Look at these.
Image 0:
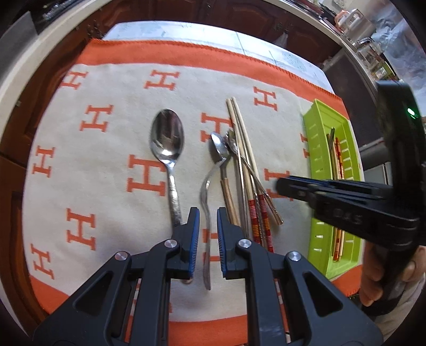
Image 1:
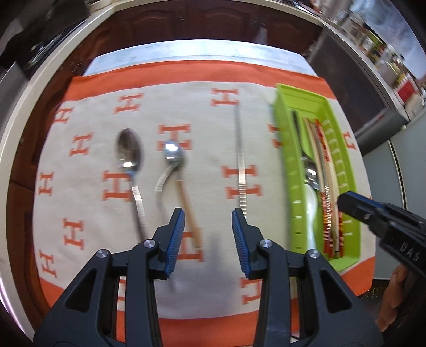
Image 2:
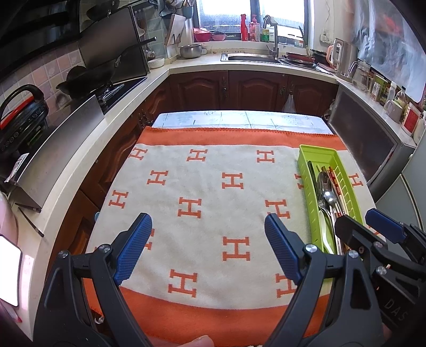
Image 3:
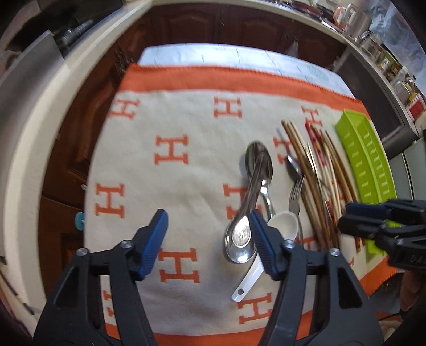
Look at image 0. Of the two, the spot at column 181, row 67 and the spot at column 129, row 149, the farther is the spot at column 181, row 67.
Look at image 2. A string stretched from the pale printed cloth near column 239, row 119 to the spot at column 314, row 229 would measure 0.41m.
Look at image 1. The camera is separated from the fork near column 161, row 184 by 0.20m.
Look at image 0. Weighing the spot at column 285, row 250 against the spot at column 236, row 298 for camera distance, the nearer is the spot at column 236, row 298.
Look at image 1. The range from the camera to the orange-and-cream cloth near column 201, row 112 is 0.25m.
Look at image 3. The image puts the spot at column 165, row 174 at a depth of 0.20m.
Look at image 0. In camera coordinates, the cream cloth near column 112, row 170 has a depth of 0.17m.
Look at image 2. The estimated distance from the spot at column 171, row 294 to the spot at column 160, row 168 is 0.28m.
